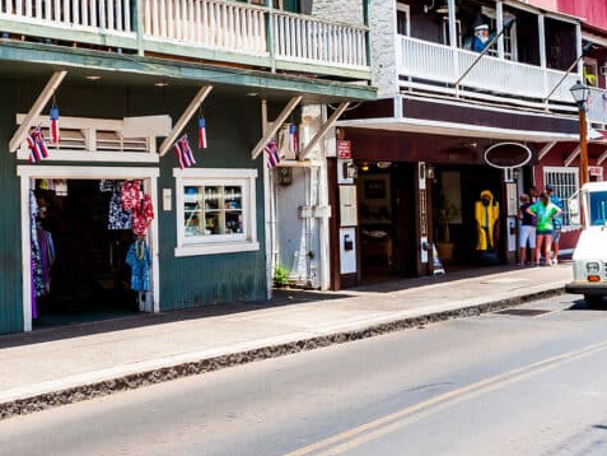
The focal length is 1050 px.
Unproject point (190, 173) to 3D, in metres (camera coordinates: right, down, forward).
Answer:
(-1.90, -0.90, 17.62)

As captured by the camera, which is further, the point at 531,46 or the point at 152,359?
the point at 531,46

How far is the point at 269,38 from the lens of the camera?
54.1ft

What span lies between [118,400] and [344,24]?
9.59 metres

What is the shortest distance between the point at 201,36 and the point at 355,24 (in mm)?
4000

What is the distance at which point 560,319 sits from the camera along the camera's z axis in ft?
56.1

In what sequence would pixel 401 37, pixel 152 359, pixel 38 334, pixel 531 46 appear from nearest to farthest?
pixel 152 359 < pixel 38 334 < pixel 401 37 < pixel 531 46

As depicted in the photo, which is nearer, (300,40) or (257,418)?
(257,418)

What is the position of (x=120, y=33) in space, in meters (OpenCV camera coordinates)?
(-2.45, -2.60, 13.83)

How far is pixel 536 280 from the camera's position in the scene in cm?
2265

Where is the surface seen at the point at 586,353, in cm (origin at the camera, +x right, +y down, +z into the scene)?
(334, 147, 1314)

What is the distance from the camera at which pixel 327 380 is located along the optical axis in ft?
37.9

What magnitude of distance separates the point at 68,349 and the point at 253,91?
5820 mm

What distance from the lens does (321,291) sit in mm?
20776

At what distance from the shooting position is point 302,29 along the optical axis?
17483mm

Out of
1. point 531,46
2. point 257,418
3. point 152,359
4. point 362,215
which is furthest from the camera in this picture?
point 531,46

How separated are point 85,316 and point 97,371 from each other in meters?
5.17

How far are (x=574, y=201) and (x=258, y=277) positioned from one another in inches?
590

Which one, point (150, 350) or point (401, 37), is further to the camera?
point (401, 37)

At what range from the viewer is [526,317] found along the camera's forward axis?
17.4m

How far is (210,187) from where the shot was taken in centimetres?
1838

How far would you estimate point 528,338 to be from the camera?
14737 millimetres

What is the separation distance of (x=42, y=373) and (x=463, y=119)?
42.8ft
